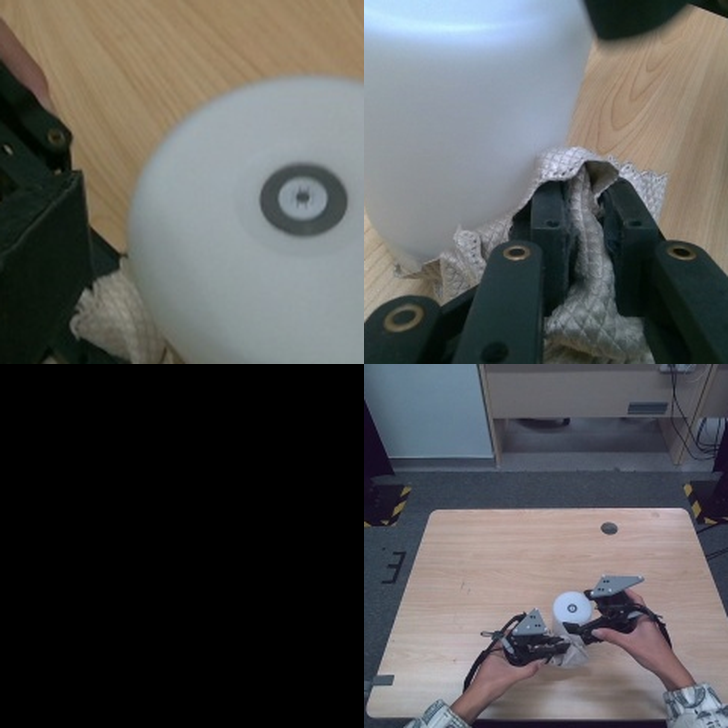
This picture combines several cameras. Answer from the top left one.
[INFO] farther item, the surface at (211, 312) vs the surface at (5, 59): the surface at (5, 59)
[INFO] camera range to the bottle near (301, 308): 8cm
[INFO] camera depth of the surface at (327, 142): 10cm
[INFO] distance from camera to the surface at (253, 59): 31cm
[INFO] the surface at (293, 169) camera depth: 10cm
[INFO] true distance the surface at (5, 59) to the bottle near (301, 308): 13cm
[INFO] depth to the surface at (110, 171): 28cm
